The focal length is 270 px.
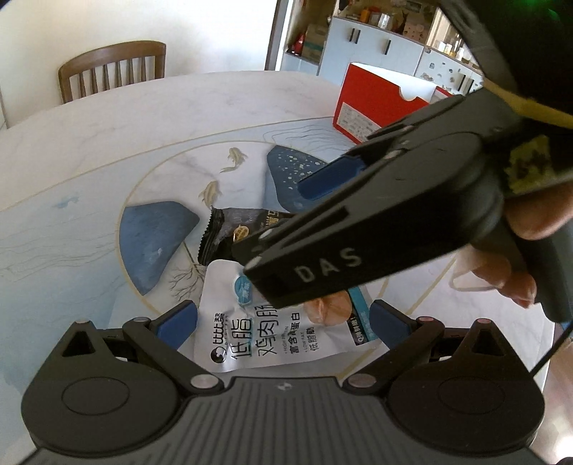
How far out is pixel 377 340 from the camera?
172 millimetres

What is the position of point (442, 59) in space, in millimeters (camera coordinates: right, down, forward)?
(1158, -1315, 1374)

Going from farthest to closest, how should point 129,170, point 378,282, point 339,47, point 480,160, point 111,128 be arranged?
point 339,47 → point 111,128 → point 129,170 → point 378,282 → point 480,160

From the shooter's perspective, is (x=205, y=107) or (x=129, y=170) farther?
(x=205, y=107)

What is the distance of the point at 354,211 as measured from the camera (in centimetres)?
7.3

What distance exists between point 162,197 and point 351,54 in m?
2.496

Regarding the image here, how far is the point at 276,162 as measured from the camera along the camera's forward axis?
0.961 feet

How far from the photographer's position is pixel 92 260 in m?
0.170

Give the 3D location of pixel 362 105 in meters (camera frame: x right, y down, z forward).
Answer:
(0.111, -0.187, 0.331)

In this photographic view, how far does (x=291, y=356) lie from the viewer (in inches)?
5.89

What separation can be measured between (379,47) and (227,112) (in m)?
2.152

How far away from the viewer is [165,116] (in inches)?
13.19

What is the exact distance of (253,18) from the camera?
3.126 feet

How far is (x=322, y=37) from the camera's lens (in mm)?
2100

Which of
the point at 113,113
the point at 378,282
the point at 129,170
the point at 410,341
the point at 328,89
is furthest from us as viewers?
the point at 328,89

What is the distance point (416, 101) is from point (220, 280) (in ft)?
0.957

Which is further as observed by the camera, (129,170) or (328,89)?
(328,89)

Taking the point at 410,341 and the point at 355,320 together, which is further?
the point at 355,320

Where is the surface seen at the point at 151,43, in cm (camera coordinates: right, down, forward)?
(-52.1, -77.0, 74.7)

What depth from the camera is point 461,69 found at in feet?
4.278

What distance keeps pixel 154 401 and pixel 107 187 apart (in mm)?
245

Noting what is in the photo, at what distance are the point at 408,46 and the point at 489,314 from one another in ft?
7.234

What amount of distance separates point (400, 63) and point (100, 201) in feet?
7.479
